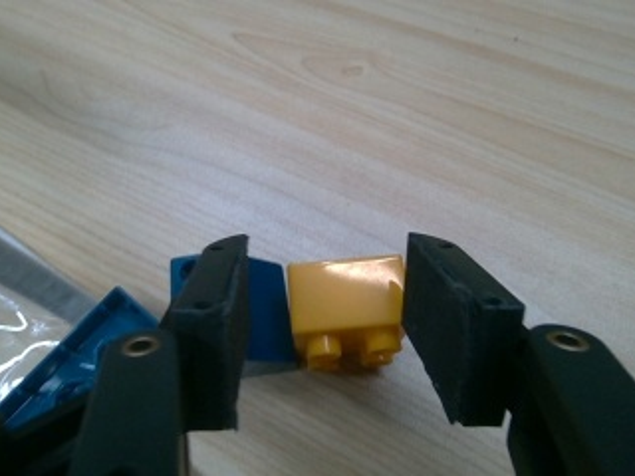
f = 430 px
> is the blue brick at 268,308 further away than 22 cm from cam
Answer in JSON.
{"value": false}
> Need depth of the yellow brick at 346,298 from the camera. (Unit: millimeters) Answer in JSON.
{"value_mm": 96}
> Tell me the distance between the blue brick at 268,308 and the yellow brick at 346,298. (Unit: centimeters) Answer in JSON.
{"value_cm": 1.9}
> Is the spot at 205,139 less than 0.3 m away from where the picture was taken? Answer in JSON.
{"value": true}
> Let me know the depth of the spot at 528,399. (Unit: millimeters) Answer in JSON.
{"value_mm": 69}
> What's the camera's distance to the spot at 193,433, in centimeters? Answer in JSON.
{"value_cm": 12.6}
